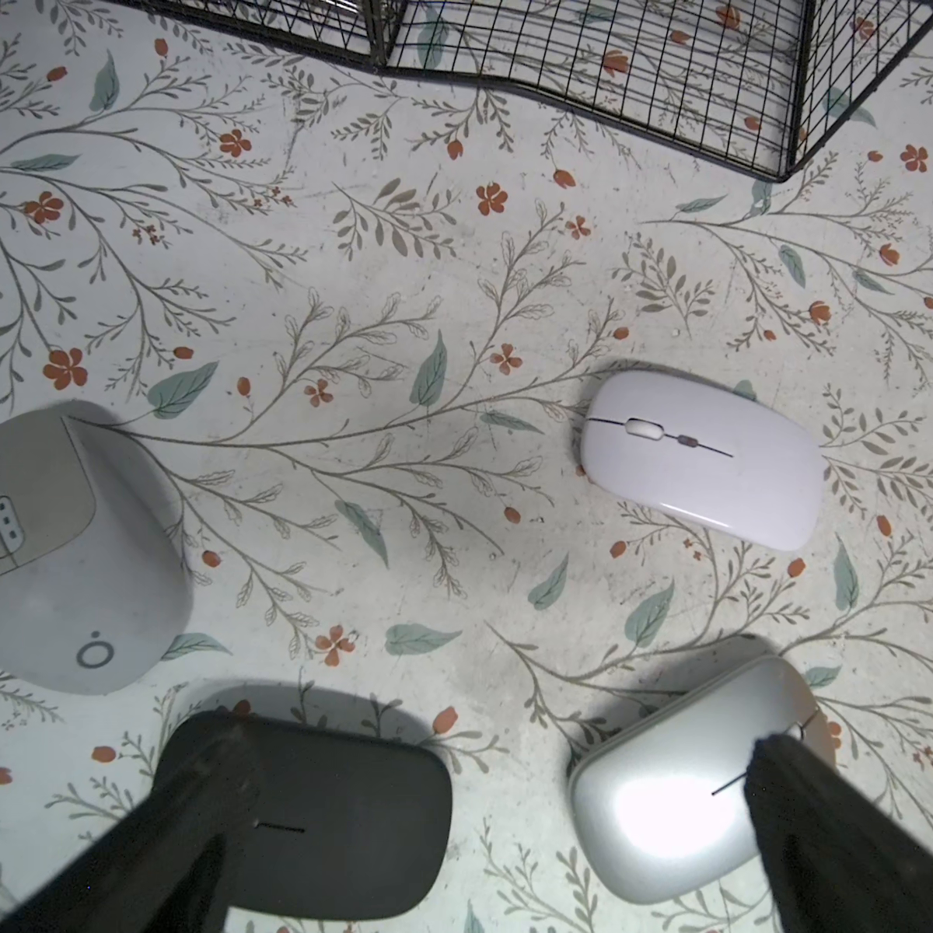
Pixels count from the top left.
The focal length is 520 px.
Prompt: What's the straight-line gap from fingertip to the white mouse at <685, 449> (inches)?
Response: 6.2 in.

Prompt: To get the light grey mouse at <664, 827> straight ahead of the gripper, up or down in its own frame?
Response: Down.

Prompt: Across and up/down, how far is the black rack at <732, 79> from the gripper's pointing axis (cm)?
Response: Right 12.8 cm / up 13.4 cm.

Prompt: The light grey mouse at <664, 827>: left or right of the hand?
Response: Right.

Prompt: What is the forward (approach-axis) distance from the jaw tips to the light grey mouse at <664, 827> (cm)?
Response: 5.4 cm.

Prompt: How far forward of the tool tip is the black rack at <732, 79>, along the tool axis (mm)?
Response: 280 mm.

